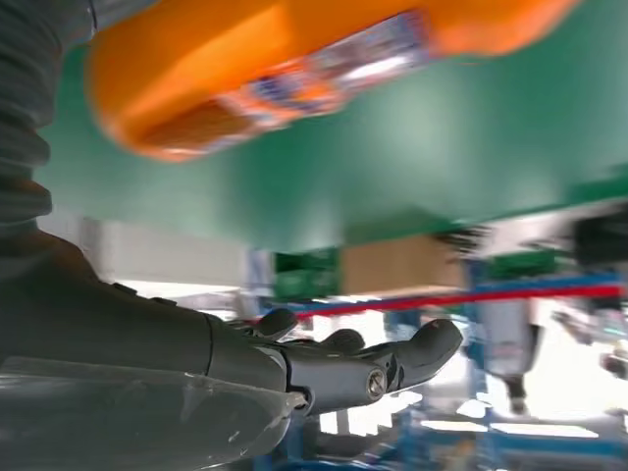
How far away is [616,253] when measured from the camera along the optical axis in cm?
80.2

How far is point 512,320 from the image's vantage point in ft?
8.98

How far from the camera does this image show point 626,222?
27.69 inches

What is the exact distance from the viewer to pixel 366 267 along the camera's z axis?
2.988 ft

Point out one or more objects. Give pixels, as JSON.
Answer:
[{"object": "lone orange plastic bottle", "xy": [319, 69]}]
